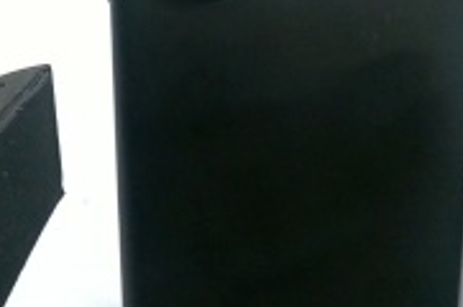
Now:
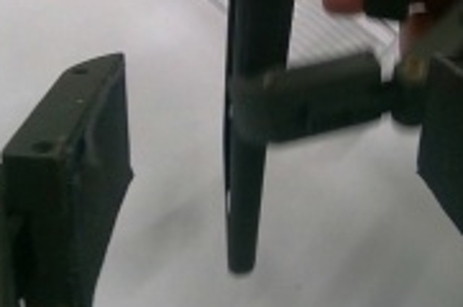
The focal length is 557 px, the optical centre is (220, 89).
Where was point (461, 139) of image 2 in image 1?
on the gripper
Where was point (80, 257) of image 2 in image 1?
on the gripper
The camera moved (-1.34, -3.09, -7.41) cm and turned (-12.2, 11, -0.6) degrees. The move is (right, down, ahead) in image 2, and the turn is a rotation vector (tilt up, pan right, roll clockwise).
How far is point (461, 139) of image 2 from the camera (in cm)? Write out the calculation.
In image 1: it moves with the camera, so can't triangulate
Depth ≈ 9.5 cm
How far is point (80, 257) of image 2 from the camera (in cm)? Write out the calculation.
In image 1: it moves with the camera, so can't triangulate
Depth ≈ 7.8 cm
